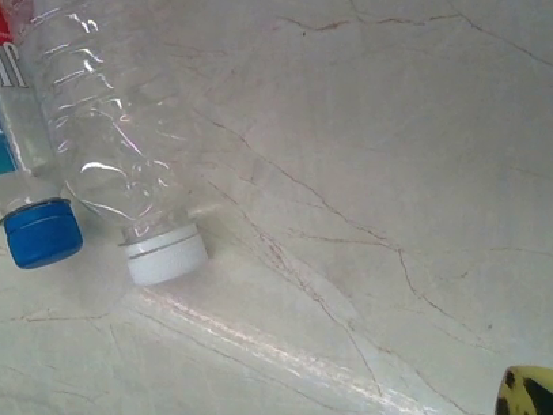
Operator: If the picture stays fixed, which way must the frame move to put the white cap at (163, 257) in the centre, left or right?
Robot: left
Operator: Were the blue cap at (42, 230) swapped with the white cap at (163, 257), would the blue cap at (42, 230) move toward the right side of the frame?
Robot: yes
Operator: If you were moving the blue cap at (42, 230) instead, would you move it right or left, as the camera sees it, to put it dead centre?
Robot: right
